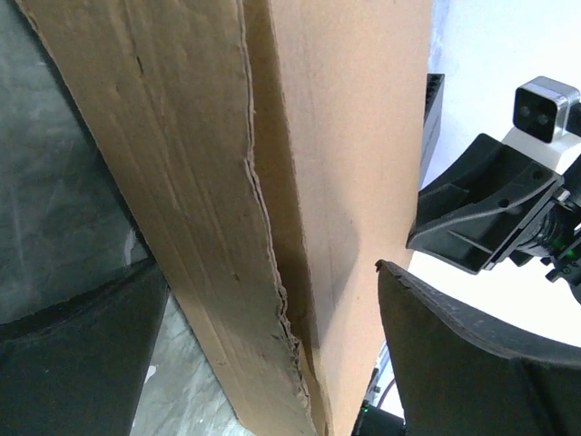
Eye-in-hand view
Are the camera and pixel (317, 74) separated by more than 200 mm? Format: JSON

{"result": false}

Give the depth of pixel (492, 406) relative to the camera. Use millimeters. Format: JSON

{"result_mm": 66}

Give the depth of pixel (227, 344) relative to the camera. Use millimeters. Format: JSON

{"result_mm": 162}

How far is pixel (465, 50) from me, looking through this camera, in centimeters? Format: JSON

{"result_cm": 64.7}

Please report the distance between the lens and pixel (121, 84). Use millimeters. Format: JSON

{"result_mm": 90}

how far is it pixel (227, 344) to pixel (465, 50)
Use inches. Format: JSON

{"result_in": 26.2}

